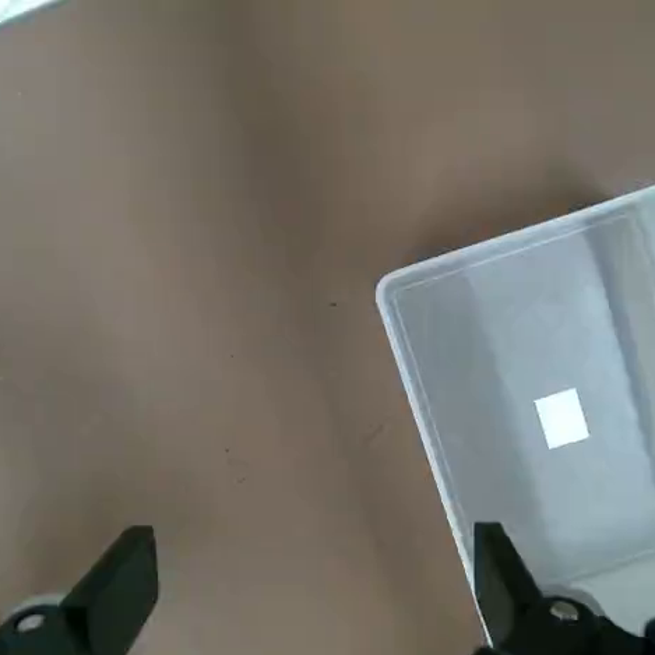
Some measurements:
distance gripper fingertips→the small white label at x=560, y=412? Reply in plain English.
Straight-line range from the fingertips to the small white label at x=560, y=412: 354 mm.

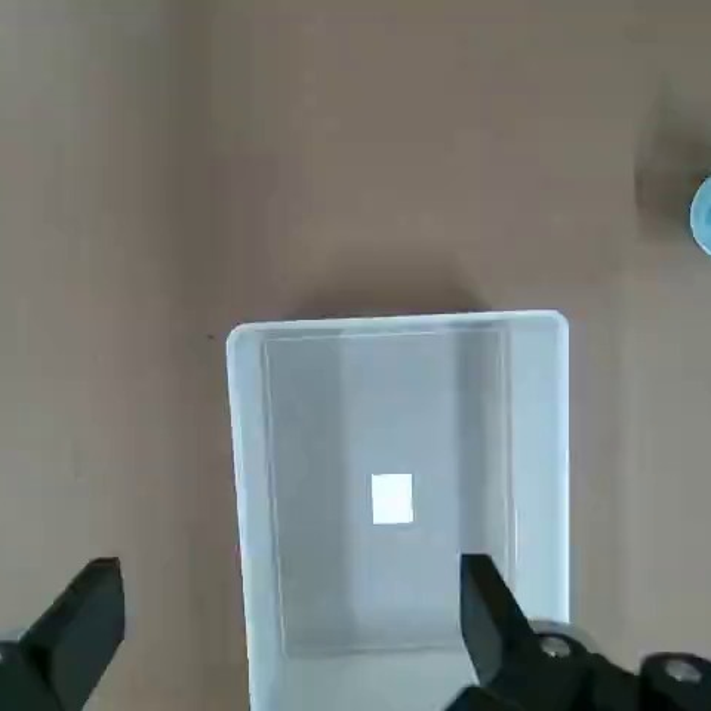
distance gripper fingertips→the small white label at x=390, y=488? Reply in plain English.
Straight-line range from the fingertips to the small white label at x=390, y=488: 365 mm.

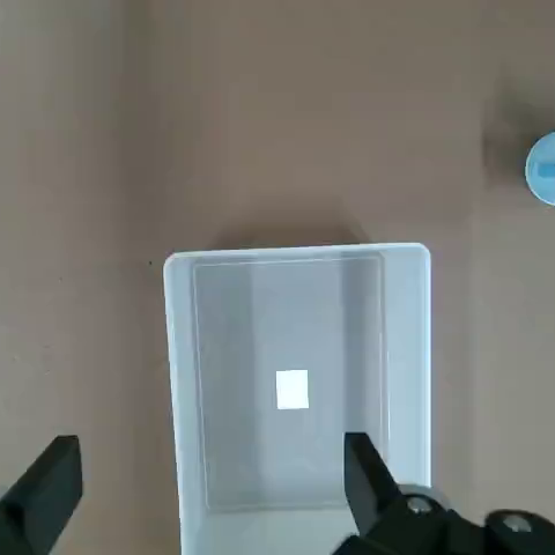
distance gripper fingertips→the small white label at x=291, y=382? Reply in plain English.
Straight-line range from the fingertips to the small white label at x=291, y=382: 366 mm.

